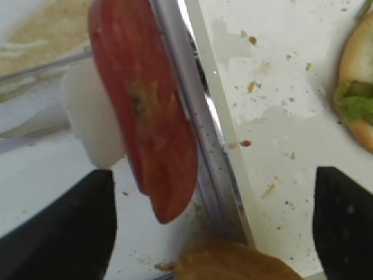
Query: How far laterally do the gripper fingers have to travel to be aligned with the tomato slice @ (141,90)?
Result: Left by 2.5 cm.
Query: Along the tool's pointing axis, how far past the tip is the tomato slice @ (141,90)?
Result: 2.7 cm.
